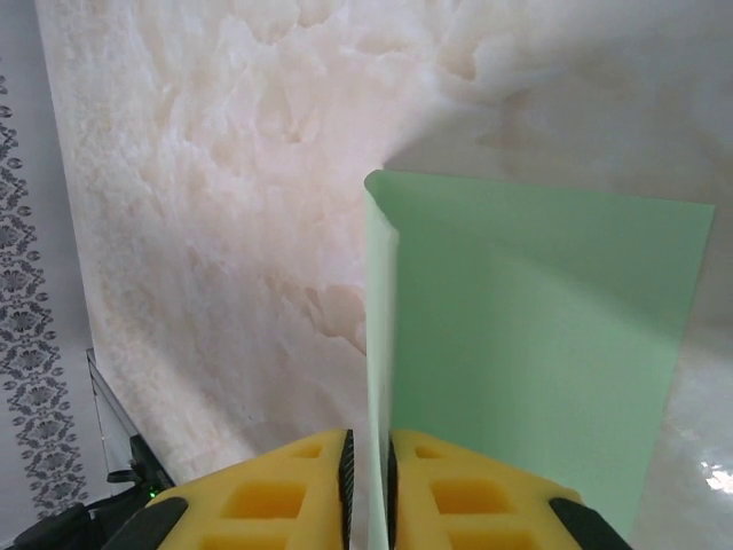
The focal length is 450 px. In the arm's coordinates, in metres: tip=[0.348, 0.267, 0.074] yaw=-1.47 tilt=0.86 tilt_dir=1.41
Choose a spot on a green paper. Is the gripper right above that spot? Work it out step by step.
Green paper: at (541, 303)
Going straight down, the gripper lands at: (520, 365)
Offset right in the image ≈ 0.004 m
Offset up in the image ≈ 0.020 m
Image right, in the arm's axes = (cos(yaw), sin(yaw)) = (cos(-1.47), sin(-1.47)) = (0.101, -0.995)
Image up, in the arm's axes = (-sin(yaw), cos(yaw)) = (0.995, 0.101)
Move = offset right × image right + offset up × image up = 0.004 × (0.101, -0.995) + 0.020 × (0.995, 0.101) = (0.020, -0.002) m
Goal = tip + move = (0.348, 0.267) + (0.020, -0.002) = (0.368, 0.265) m
Length of the move = √(0.020² + (-0.002)²) = 0.02010 m
Lined up (within 0.02 m)? 0.02010 ≥ 0.02, so no
